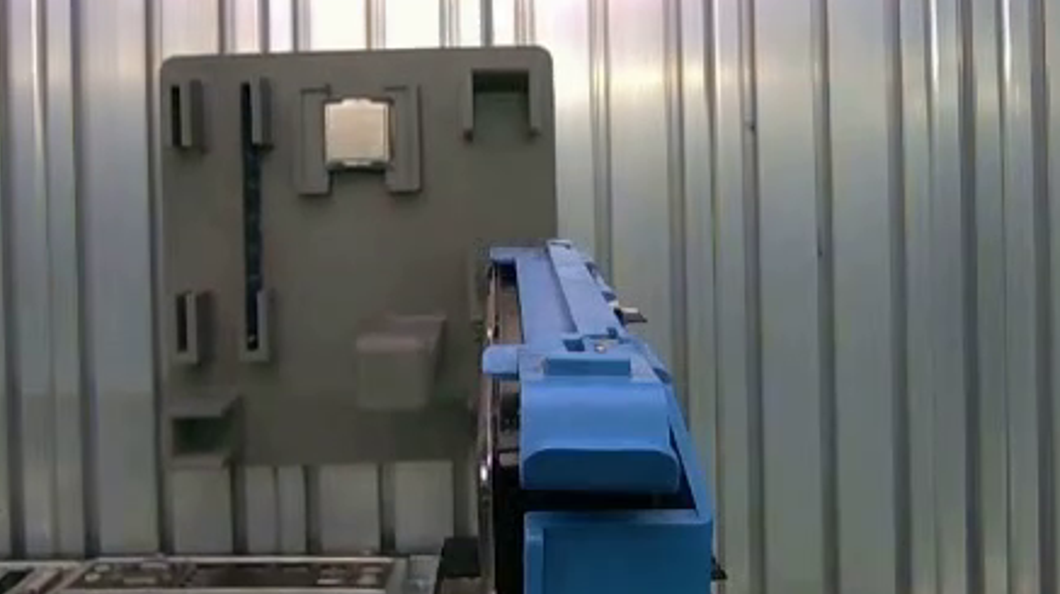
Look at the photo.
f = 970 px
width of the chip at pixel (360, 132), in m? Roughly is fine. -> Close to 0.03 m.
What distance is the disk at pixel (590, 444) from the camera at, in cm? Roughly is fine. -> The camera is 11 cm from the disk at pixel (590, 444).
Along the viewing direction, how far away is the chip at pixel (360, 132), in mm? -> Depth: 497 mm.
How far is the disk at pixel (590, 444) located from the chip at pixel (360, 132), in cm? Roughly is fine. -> roughly 41 cm
